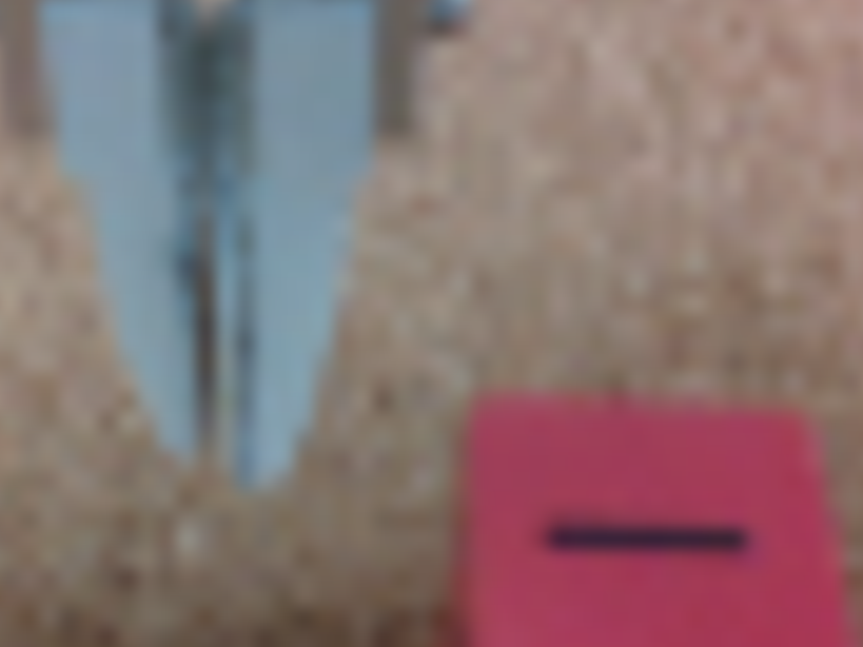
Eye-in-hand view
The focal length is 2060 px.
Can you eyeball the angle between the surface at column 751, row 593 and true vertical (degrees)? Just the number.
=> 86
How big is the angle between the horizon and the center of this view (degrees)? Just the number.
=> 48
